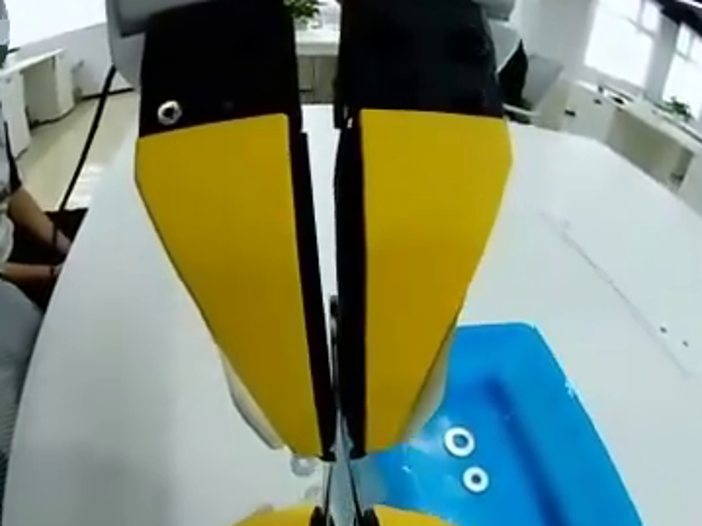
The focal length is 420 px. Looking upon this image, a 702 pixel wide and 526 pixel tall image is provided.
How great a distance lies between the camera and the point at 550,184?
621mm

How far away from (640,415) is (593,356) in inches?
2.72

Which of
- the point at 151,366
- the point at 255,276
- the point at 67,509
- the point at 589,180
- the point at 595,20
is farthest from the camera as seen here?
the point at 595,20

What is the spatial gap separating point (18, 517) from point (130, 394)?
0.379 ft

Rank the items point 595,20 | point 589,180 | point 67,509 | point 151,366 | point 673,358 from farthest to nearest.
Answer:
point 595,20
point 589,180
point 673,358
point 151,366
point 67,509

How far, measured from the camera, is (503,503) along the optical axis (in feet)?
0.653

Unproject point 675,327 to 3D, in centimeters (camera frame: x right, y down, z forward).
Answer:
(36.9, 5.8, 36.0)

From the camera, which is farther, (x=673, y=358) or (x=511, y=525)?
(x=673, y=358)

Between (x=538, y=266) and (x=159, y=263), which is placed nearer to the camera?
(x=159, y=263)

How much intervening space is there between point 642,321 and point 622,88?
5.164 meters

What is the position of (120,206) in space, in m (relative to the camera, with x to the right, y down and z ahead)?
(-0.267, -0.074, 0.428)

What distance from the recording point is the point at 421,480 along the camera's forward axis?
20.9 centimetres

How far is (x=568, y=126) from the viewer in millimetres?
3250

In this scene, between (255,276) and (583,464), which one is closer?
(255,276)

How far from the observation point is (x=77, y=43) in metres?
3.153

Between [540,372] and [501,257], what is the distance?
0.198 m

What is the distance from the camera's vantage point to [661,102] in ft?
12.959

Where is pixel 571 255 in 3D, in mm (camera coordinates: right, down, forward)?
(262, -17, 444)

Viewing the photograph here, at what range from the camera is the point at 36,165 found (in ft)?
7.649

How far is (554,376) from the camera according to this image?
224 millimetres

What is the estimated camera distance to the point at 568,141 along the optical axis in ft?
3.015

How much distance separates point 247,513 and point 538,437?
18.3 centimetres

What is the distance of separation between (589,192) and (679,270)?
8.52 inches
